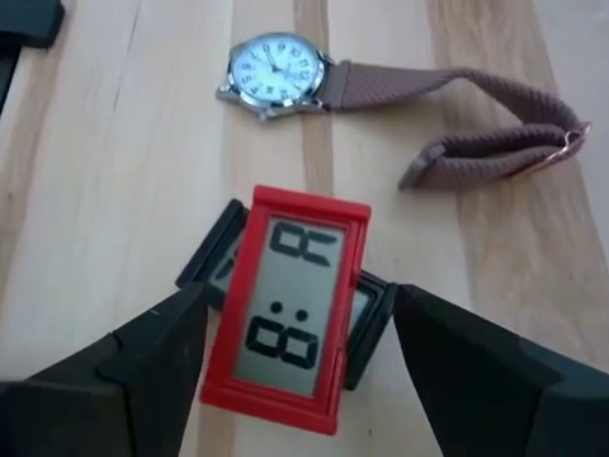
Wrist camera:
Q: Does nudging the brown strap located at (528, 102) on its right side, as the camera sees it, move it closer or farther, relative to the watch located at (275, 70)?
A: Closer.
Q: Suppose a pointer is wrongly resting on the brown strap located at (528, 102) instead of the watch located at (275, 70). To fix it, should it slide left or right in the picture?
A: Left.
